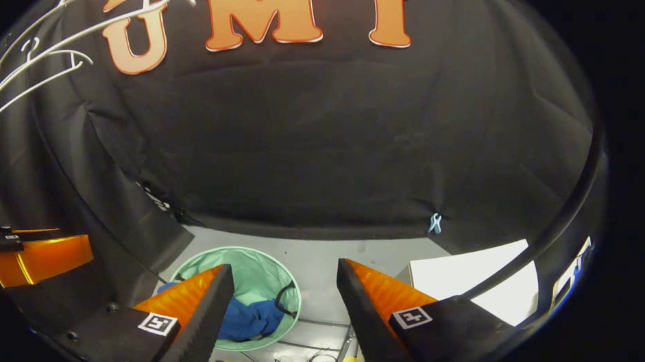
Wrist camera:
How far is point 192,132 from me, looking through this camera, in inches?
28.7 in

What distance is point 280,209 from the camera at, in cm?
110.6 cm

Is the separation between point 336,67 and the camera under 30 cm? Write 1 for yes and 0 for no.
0

